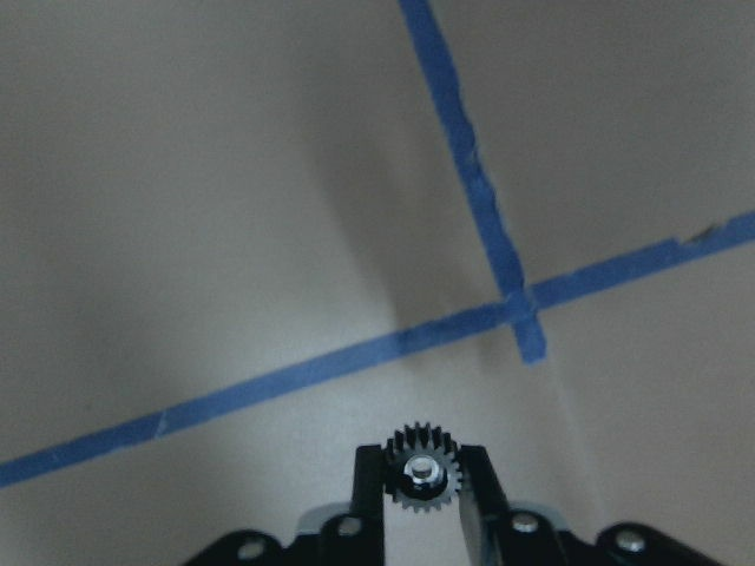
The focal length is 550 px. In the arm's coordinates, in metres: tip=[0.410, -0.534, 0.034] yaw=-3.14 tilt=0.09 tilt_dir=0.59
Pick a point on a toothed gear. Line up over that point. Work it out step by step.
Toothed gear: pixel (420, 453)
Spot straight below the gripper: (421, 422)
Gap right in the picture ≈ 0.000 m
Gap up in the picture ≈ 0.016 m (measured parallel to the ground, though from here the point appears below the landing spot)
Picture right, in the arm's axes = (cos(yaw), sin(yaw)) = (cos(-3.14), sin(-3.14)) = (-1.000, -0.002)
Picture up, in the arm's axes = (-sin(yaw), cos(yaw)) = (0.002, -1.000)
Move = gap right * picture right + gap up * picture up = 0.000 * (-1.000, -0.002) + 0.016 * (0.002, -1.000) = (0.000, -0.016) m
New position = tip + move = (0.410, -0.534) + (0.000, -0.016) = (0.410, -0.550) m
Distance to move = sqrt(0.000^2 + (-0.016)^2) = 0.016 m
Lined up before moving (within 0.02 m)? 0.016 < 0.02, so yes
